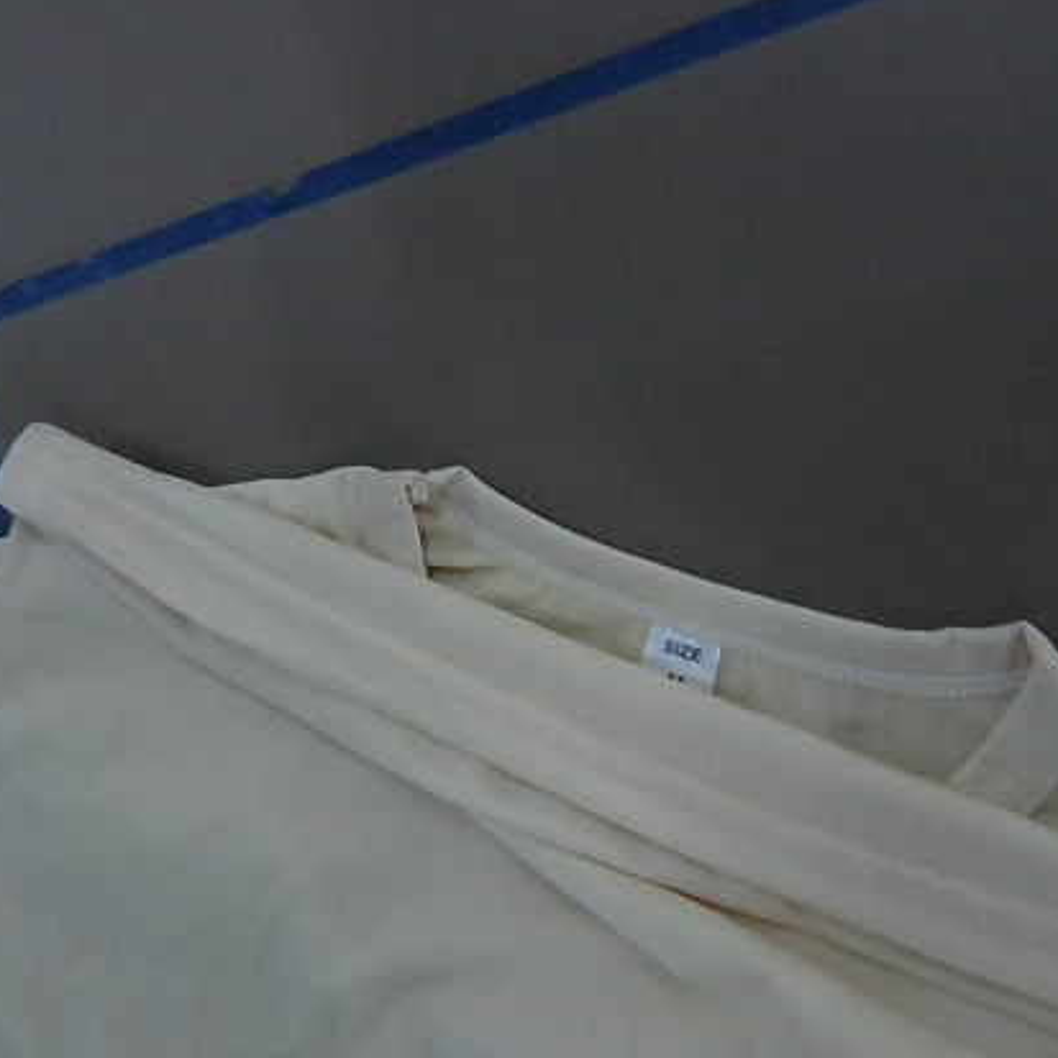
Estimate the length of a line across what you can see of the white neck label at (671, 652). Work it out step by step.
Physical span ≈ 2.0 cm
Edge pixels: (644, 644), (717, 667)
Span in the image = sqrt((717 - 644)^2 + (667 - 644)^2) = 77 px
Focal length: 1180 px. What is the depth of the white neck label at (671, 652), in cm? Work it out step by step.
Distance = focal length * physical span / span in the image = 1180 * 2.0 / 77 = 30.6 cm
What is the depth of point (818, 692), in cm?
29.9
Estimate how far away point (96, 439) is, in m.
0.375
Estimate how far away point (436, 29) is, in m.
0.336
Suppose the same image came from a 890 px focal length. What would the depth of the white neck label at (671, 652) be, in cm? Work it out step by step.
Distance = focal length * physical span / span in the image = 890 * 2.0 / 77 = 23.1 cm
